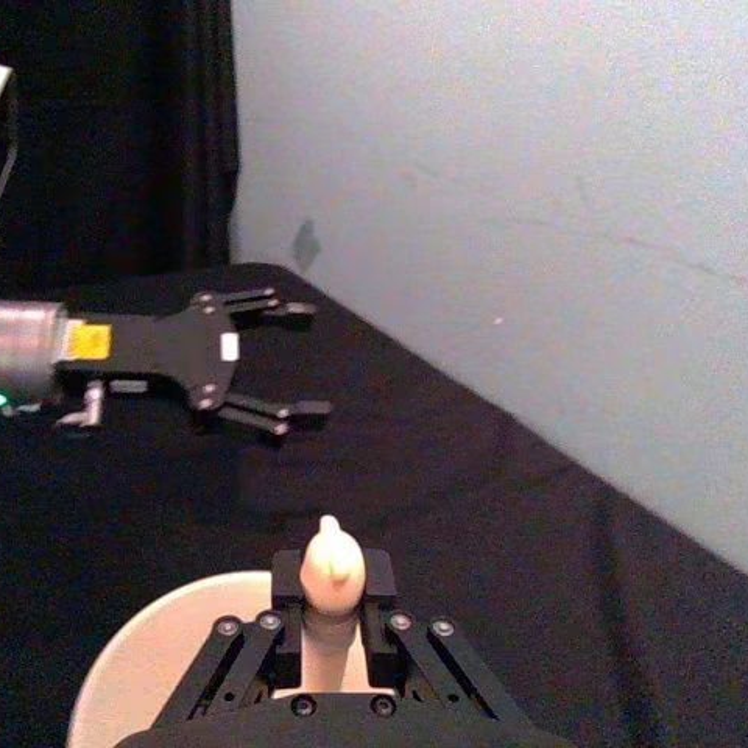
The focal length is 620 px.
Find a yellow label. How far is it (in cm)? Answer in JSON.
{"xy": [89, 338], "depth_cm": 33.5}
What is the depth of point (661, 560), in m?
0.397
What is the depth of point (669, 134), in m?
0.385
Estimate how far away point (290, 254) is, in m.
0.840
